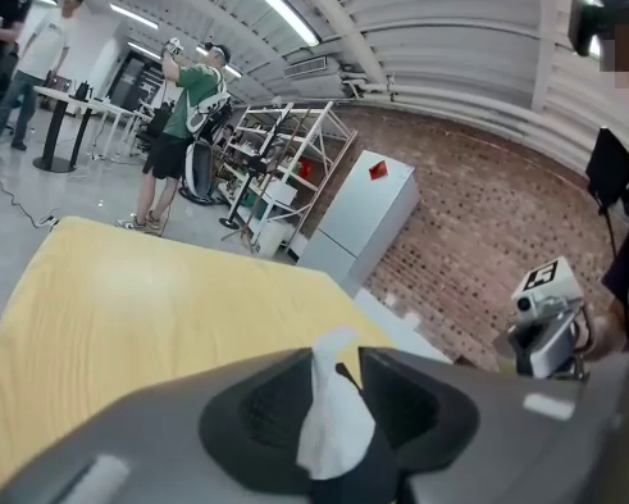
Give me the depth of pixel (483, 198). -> 1.36 meters.
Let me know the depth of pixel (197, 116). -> 1.15 meters.
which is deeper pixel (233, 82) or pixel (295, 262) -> Pixel (233, 82).
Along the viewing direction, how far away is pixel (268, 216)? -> 2.51 meters.
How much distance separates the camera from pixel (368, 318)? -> 0.47 meters.
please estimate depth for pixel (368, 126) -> 2.33 meters.
